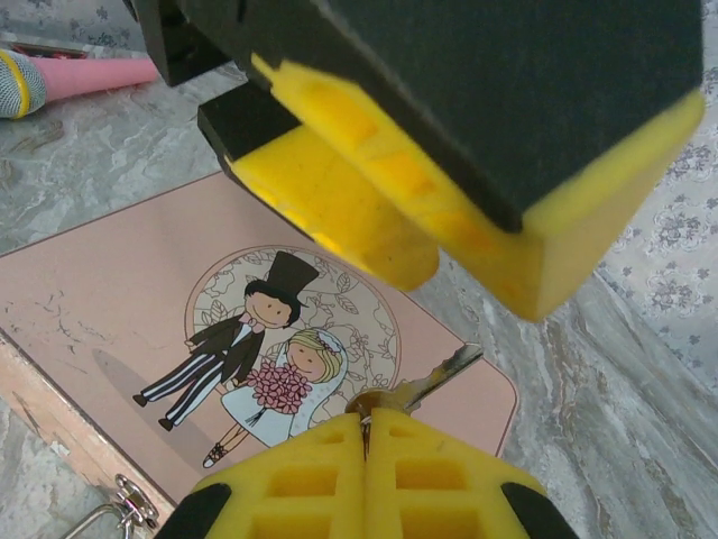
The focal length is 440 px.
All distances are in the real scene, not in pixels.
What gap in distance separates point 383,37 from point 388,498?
0.057 meters

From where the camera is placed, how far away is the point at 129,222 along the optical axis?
235 millimetres

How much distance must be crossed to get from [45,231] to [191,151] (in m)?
0.159

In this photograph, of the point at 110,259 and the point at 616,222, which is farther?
the point at 110,259

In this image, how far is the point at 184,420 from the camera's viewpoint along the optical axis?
0.181m

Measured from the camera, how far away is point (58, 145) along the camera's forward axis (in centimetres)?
36.2

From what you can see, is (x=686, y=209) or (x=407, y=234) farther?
(x=686, y=209)

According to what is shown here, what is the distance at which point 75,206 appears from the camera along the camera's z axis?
0.330m

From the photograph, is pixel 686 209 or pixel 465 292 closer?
pixel 465 292

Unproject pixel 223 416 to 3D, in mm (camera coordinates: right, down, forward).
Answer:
(-59, 63, 189)

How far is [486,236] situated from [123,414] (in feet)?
0.567

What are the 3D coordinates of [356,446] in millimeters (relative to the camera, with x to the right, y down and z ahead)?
(-1, 30, 75)

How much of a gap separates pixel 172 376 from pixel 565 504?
0.309 m

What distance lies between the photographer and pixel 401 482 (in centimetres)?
7.2

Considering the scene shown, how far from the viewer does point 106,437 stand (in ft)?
0.544

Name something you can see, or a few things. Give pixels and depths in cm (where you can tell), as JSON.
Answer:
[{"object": "grey key", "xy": [433, 381]}, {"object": "cartoon wedding couple", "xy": [252, 355], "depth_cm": 21.3}]

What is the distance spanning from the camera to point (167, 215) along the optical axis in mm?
249

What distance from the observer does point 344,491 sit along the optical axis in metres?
0.062
